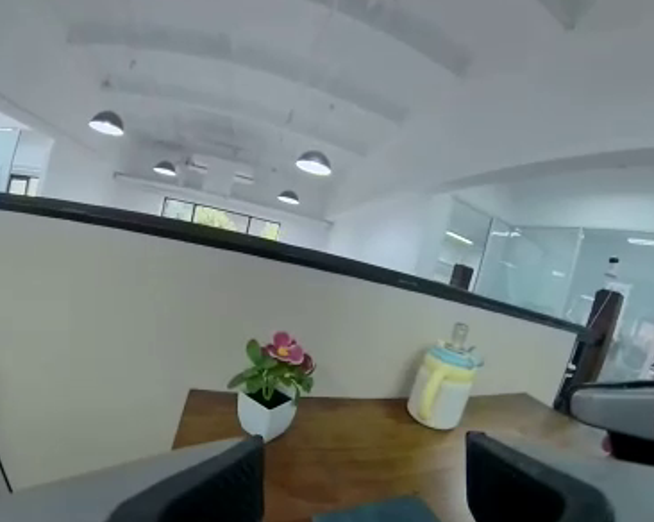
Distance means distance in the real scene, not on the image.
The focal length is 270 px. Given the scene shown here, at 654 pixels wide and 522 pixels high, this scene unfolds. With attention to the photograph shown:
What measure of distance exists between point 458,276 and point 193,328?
2.388m

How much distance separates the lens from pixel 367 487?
0.892 ft

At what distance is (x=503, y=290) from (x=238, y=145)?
5.485 m

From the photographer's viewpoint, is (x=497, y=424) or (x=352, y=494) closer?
(x=352, y=494)

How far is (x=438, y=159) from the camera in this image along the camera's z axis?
2.998 m

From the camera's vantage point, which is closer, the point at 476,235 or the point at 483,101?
the point at 483,101

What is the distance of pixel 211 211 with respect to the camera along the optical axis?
5.307 metres

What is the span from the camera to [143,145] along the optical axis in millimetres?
4966

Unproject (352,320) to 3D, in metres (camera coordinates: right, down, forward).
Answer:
(0.050, 0.116, 0.510)

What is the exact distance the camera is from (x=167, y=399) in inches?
16.50

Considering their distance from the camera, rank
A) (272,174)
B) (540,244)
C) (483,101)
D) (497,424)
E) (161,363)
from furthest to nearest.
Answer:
1. (272,174)
2. (540,244)
3. (483,101)
4. (497,424)
5. (161,363)

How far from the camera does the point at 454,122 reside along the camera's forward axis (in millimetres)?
2826

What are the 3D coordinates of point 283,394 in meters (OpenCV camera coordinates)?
(-0.069, 0.194, 0.366)

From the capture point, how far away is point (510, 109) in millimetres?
2070

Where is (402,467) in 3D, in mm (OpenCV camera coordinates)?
(109, 308, 318)

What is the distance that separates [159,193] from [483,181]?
552.4 centimetres

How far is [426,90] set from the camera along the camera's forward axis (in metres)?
3.198

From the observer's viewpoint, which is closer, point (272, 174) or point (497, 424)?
point (497, 424)

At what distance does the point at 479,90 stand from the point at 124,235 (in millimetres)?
3420

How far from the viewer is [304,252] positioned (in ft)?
1.699

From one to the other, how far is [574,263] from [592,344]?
8.414 feet

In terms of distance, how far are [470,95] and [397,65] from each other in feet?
3.226

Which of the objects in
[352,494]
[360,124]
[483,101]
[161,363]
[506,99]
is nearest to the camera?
[352,494]
